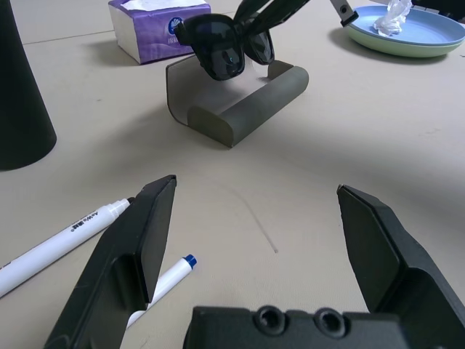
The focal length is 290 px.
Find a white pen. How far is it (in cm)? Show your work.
Location: (38, 258)
Opposite edges: (57, 233), (69, 251)
Apparent size = sqrt((69 - 57)**2 + (251 - 233)**2) = 22 px
Real size ~ 1.4 cm
Depth = focal length * real size / apparent size = 290 * 1.4 / 22 = 18.5 cm
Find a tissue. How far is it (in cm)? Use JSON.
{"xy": [388, 25], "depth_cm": 51.8}
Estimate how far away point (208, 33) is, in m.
0.234
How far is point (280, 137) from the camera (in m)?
0.294
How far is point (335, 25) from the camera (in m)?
0.563
